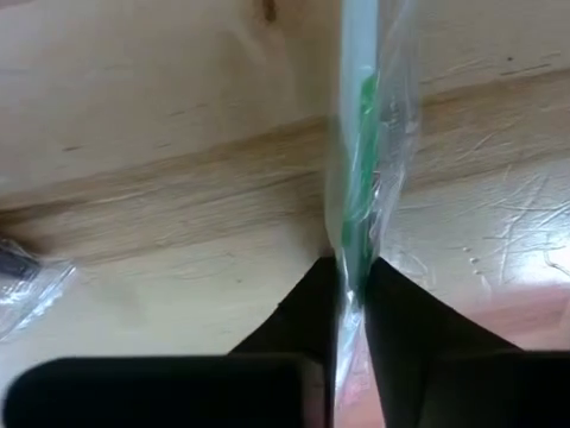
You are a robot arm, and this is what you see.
**Question:** What's the depth to the point at (361,156), in centimeters?
**Answer:** 8.5 centimeters.

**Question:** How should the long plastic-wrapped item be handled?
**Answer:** Hold it firmly but gently, since the loose, slick wrapper could slip or tear.

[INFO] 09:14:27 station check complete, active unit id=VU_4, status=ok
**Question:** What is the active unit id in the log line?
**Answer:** VU_4

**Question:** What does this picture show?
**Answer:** It shows a dark gripper holding a slim, clear-wrapped item with a green part over a wooden surface.

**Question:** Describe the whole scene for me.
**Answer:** A dark two-fingered gripper is closed around a long, thin item in clear plastic wrapping, which has a green section and a whitish section. Below it is a shiny, scratched wooden surface with visible grain. At the left edge there is part of another clear wrapper with something dark in it, and a pinkish patch shows at the lower right.

